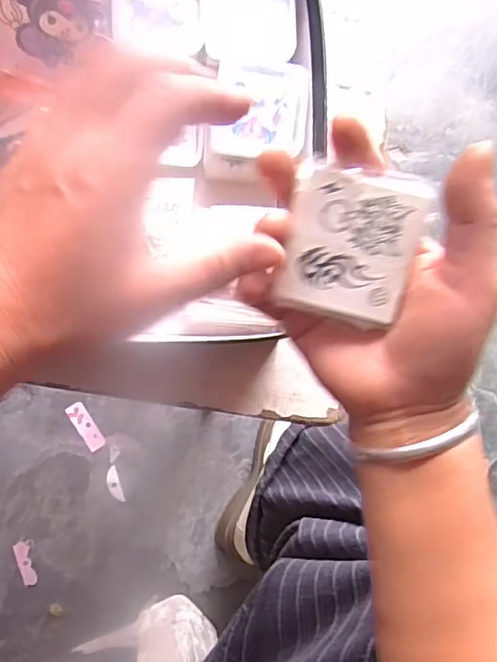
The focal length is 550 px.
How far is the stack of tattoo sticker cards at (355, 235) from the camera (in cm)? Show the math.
Edge pixels: (390, 170), (350, 324)
True size: about 7.1 cm
Size in the image = sqrt((390 - 350)^2 + (324 - 170)^2) = 159 px
Distance = focal length * true size / size in the image = 550 * 7.1 / 159 = 24.6 cm
